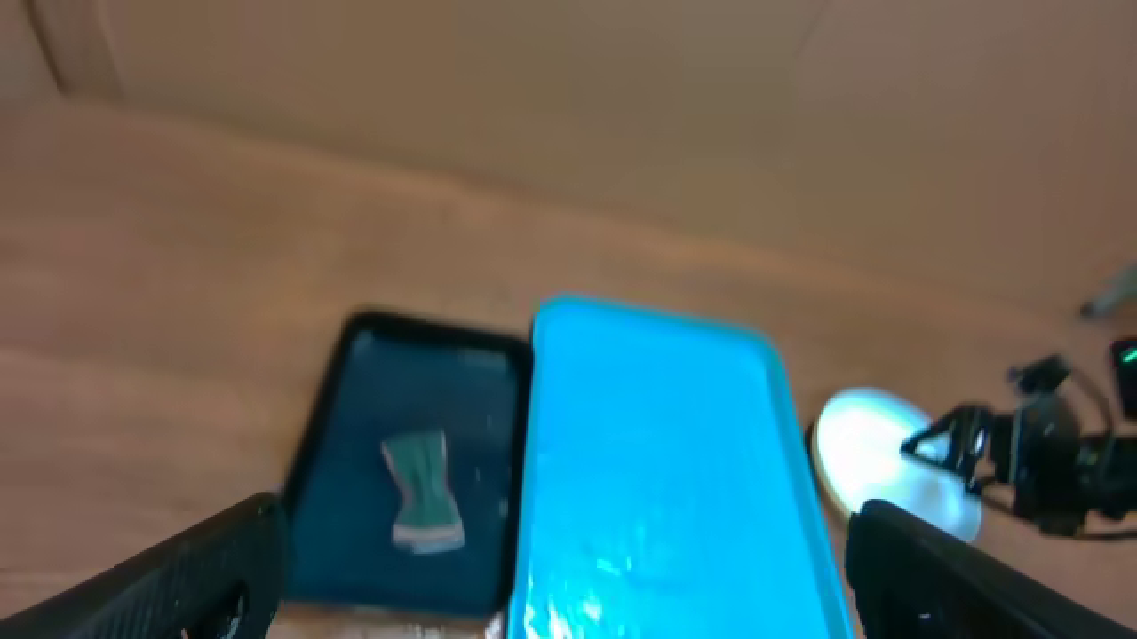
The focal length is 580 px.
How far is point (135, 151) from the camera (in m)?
0.672
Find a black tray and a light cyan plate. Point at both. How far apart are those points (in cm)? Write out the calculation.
Black tray: pixel (420, 373), depth ≈ 56.9 cm
Light cyan plate: pixel (672, 544), depth ≈ 52.6 cm
Gap in the image plane ≈ 28.5 cm
Depth gap = 56.9 - 52.6 = 4.3 cm
Distance = √(gap in the image plane² + depth gap²) = √(28.5² + 4.3²) = 28.8 cm
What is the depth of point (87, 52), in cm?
67.7
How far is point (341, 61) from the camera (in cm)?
67.4
